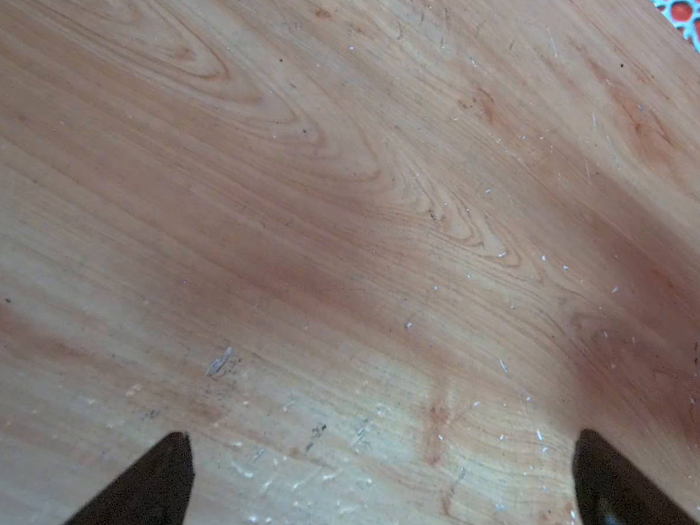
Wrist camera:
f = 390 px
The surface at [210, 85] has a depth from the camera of 18cm.
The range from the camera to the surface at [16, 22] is 16cm.
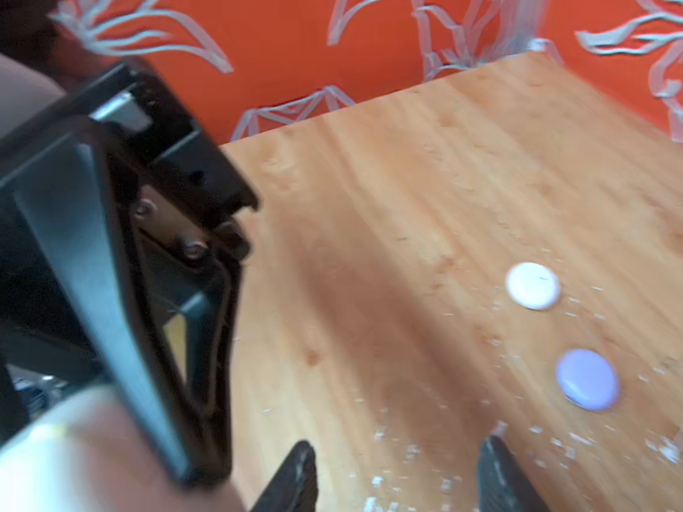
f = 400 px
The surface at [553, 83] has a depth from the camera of 64cm.
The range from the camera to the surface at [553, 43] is 69cm.
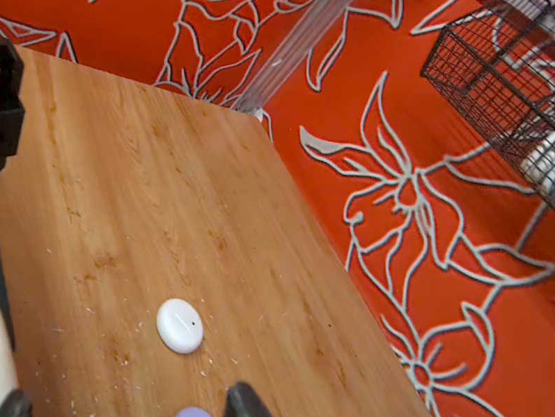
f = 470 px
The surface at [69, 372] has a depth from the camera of 37cm.
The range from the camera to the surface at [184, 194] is 63cm.
